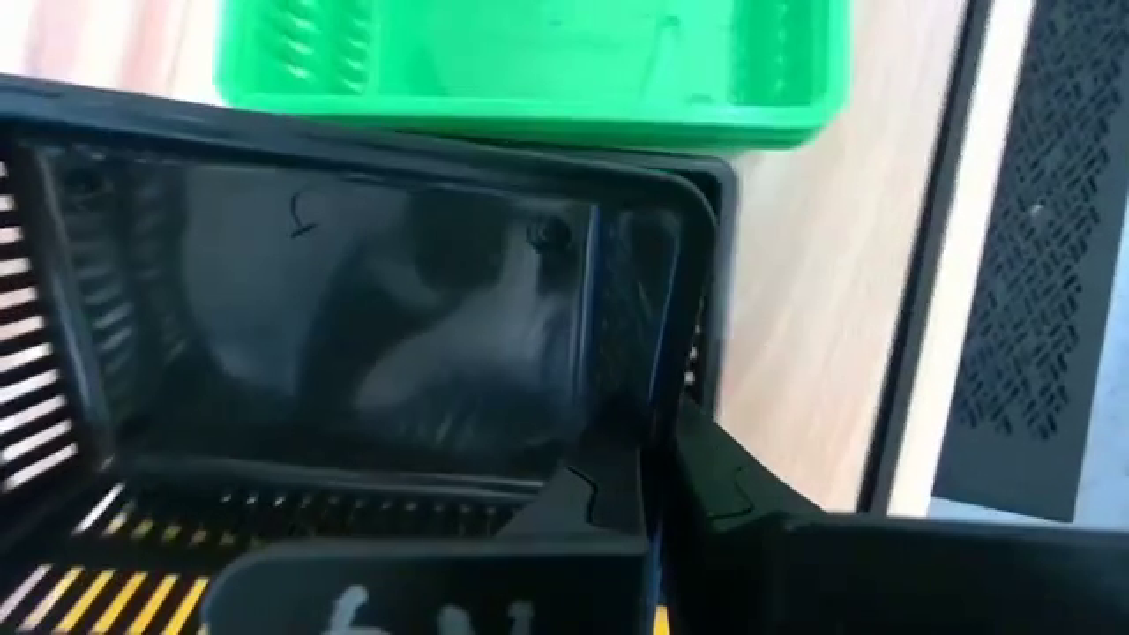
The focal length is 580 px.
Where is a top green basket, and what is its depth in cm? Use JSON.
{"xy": [702, 73], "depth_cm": 20.3}
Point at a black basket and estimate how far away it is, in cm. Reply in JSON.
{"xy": [159, 380], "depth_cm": 14.7}
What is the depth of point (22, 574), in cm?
12.1
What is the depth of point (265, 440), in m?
0.156
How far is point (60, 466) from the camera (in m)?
0.136
